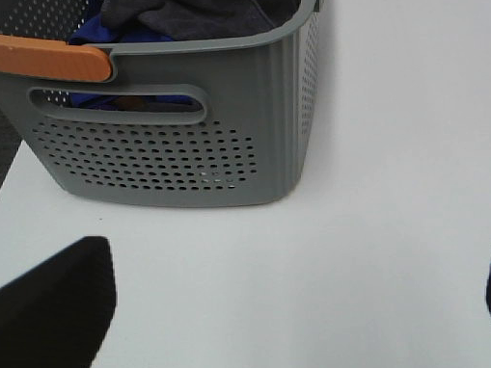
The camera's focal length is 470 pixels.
Prompt: is the gripper right of the grey perforated basket at 188,144
(1) No (2) Yes
Response: (2) Yes

Prompt: Should the gripper go up or down in the onboard camera view so it's aimed squarely at the orange handle at 54,60?
(1) down (2) up
Response: (2) up

Prompt: I need to center on the orange handle at 54,60. Shift left or right?
(1) left (2) right
Response: (1) left

Prompt: How far forward is the orange handle at 54,60, measured from the fingertips along where the gripper points?
(1) 188 mm (2) 121 mm (3) 293 mm (4) 455 mm
Response: (1) 188 mm

Prompt: How far does the hand need to go straight ahead to be even with the grey perforated basket at 188,144?
(1) 65 mm (2) 123 mm (3) 235 mm
Response: (3) 235 mm

